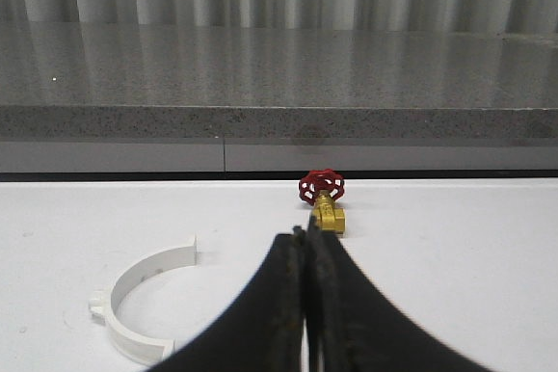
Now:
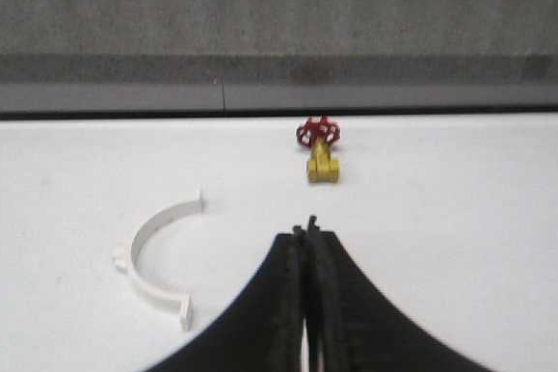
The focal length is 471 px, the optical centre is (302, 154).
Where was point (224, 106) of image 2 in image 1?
[224, 169]
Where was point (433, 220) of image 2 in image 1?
[449, 271]
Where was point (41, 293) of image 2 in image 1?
[4, 341]
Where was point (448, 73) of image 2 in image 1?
[452, 133]
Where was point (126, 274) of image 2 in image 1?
[104, 323]
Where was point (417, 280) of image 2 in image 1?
[438, 331]
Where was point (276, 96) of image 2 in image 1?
[277, 156]
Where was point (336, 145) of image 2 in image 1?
[341, 202]
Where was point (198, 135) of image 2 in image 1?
[195, 193]
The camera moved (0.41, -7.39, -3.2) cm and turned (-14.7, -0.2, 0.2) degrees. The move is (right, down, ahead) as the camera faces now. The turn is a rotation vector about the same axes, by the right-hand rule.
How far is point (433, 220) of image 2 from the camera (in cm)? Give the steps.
Match in image 1: (449, 271)
Lens distortion: small
With the camera's turn undone = (449, 271) rotated by (14.7, 0.2, -0.2) degrees = (447, 147)
Parallax in y = 147 − 220 = -73 px
Pixels from centre = 147 − 154 = -7 px
Depth = (focal length × move down − pixels from centre × move ahead) ÷ parallax = (471 × (-7.39) − (-7) × (-3.2)) ÷ (-73) = (-3480.69 − 22.4) ÷ (-73) = -3503.09 ÷ (-73) = 48.0 cm
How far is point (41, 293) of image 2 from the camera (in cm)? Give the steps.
Match in image 1: (4, 341)
Lens distortion: small
With the camera's turn undone = (4, 341) rotated by (14.7, 0.2, -0.2) degrees = (26, 212)
Parallax in y = 212 − 293 = -81 px
Pixels from centre = 212 − 154 = 58 px
Depth = (focal length × move down − pixels from centre × move ahead) ÷ parallax = (471 × (-7.39) − 58 × (-3.2)) ÷ (-81) = (-3480.69 − (-185.6)) ÷ (-81) = -3295.09 ÷ (-81) = 40.7 cm
